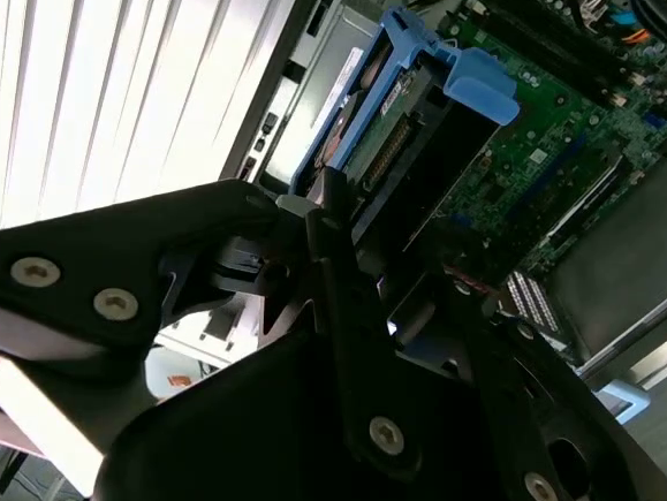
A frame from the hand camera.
How far apart are point <596, 472> and point <589, 91> in real space, point to point? Tell me briefly.

Point <596, 472> and point <589, 91> are 40.1 centimeters apart.

Range to point <589, 91>? Use a full sentence.

From the viewpoint of this photo, point <589, 91> is 40.0 centimeters away.

camera to point <410, 423> distance pls
Tell me briefly.

Along the camera's viewing axis, point <410, 423> is 6.9 centimeters out.

Tell me the distance from the viewpoint to point <596, 472>. Tell me briefly.

Point <596, 472> has a depth from the camera of 8.9 centimeters.

From this vantage point, how far off is point <561, 371>? Tell me briefly.

Point <561, 371> lies at roughly 10.8 centimeters from the camera.

i need the depth for point <29, 487>
Tell me briefly.

The camera depth at point <29, 487> is 253.9 centimeters.

Nearer to camera: point <106, 241>, or point <605, 320>? Use a full sentence.

Between point <106, 241> and point <605, 320>, the one closer to the camera is point <106, 241>.

